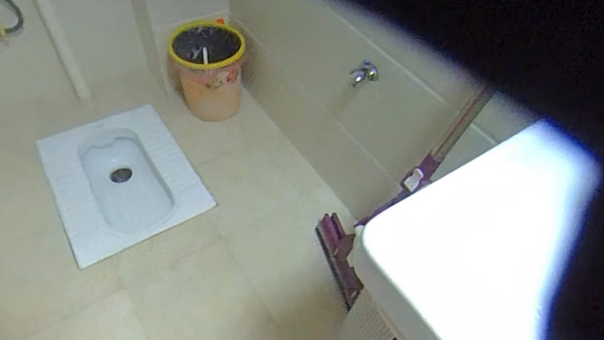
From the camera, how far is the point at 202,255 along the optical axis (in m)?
1.17

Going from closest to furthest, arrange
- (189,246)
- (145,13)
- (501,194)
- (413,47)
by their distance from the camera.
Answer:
(501,194) < (413,47) < (189,246) < (145,13)

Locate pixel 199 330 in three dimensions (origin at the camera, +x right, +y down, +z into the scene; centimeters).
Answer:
(-27.4, 42.9, 105.5)

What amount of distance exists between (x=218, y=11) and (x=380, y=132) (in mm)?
697

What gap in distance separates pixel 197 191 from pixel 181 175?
9.0cm

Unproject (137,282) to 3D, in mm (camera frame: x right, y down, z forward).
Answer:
(-456, 311, 1098)

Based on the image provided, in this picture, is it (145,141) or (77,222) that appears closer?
(77,222)

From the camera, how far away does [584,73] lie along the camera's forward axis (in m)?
0.79

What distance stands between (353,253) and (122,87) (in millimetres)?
1105

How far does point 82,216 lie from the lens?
1.22 m

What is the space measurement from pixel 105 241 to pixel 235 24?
0.80 meters

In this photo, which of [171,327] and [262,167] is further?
[262,167]

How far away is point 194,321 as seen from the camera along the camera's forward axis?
3.504 feet

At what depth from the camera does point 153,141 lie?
1393 millimetres

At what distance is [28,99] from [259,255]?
0.95 meters

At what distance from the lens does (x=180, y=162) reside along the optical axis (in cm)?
134.9

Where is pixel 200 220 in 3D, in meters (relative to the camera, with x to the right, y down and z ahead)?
(-0.315, 0.157, 1.233)

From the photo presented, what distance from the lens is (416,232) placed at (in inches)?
15.19

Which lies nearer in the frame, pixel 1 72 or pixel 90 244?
pixel 90 244

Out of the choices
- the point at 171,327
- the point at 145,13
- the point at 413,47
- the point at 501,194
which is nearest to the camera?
the point at 501,194

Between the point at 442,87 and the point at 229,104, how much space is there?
81.1 cm

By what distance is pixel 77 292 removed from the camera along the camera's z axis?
1072 mm

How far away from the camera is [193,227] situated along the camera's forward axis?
3.996ft
